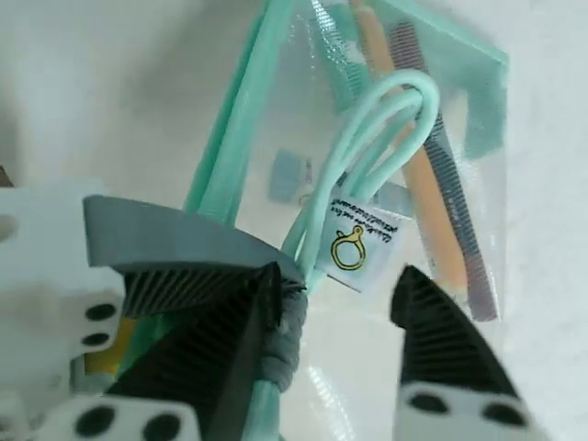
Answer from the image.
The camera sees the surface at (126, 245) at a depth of 0.091 metres.
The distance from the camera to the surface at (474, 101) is 0.226 metres.
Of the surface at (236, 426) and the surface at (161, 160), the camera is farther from the surface at (161, 160).
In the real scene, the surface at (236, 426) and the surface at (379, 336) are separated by 0.177 metres, point to point.
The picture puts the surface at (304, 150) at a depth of 0.229 metres.
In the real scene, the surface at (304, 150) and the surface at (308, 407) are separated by 0.167 metres, point to point.
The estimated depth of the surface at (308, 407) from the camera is 0.272 metres.
